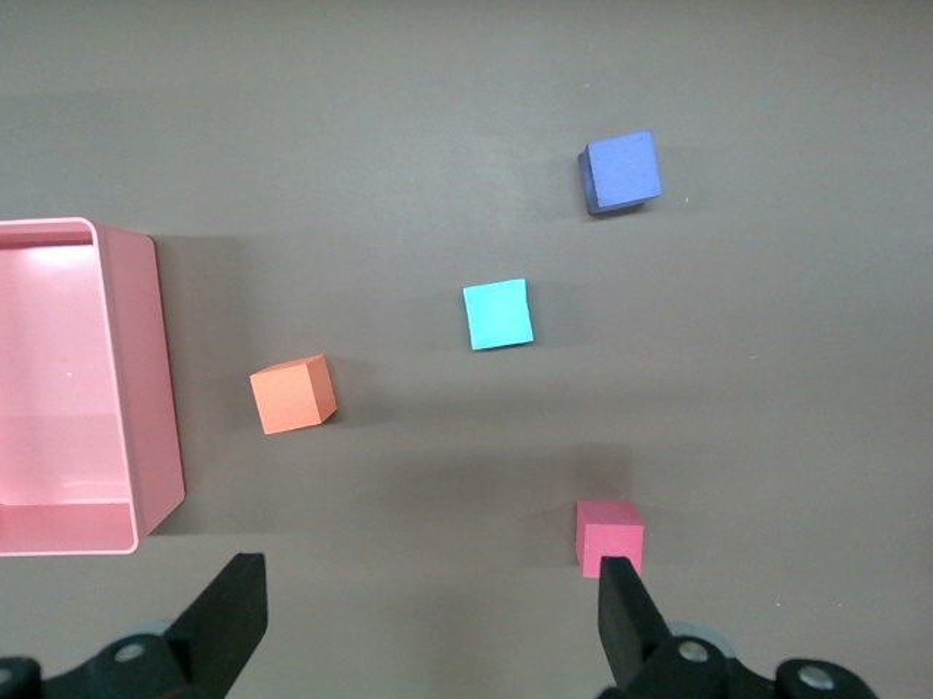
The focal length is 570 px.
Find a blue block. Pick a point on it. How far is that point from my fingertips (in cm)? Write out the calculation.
Where the fingertips would meet: pixel (435, 569), depth ≈ 16.4 cm
Blue block: pixel (620, 174), depth ≈ 51.1 cm
Forward = object depth - fingertip depth = 51.1 - 16.4 = 34.7 cm
Right of the fingertips ≈ 14.6 cm
Down from the fingertips ≈ -22.7 cm
Straight-line distance = √(forward² + right² + down²) = √(34.7² + 14.6² + (-22.7)²) = 44.0 cm
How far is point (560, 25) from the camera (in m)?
0.547
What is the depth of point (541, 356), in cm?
60.0
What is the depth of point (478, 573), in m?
0.642
